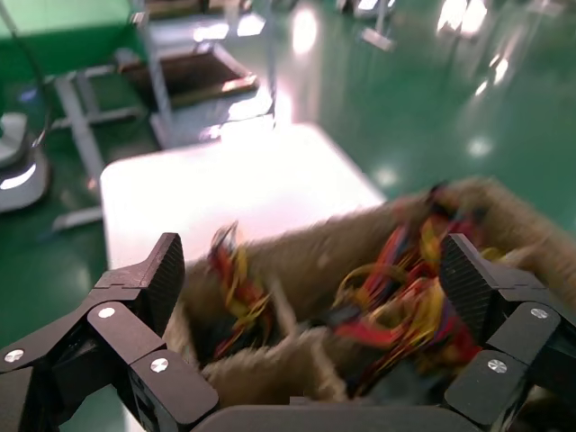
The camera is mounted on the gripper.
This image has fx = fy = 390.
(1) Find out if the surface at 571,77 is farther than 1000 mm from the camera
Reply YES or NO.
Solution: YES
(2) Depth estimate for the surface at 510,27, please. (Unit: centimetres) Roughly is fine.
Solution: The distance from the camera to the surface at 510,27 is 389 cm.
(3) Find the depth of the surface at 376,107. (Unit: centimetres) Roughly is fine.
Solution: The surface at 376,107 appears at a camera distance of 261 cm.
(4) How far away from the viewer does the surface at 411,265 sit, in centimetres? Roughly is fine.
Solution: Measured from the camera, the surface at 411,265 is 43 cm away.
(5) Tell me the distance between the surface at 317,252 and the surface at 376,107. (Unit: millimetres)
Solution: The distance of the surface at 317,252 from the surface at 376,107 is about 2385 mm.
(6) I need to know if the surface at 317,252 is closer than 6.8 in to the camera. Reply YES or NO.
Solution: NO
